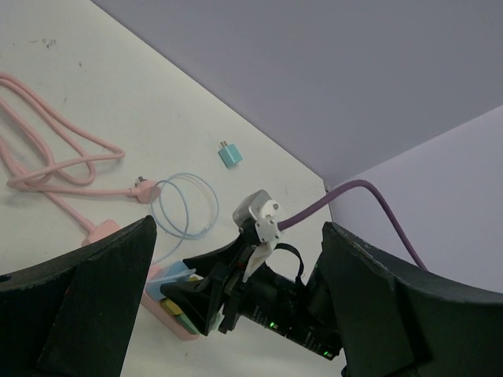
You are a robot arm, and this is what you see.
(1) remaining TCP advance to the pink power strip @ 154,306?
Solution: 6 centimeters.
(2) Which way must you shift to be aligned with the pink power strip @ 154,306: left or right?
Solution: Left.
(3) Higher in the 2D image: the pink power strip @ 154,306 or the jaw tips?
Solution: The jaw tips.
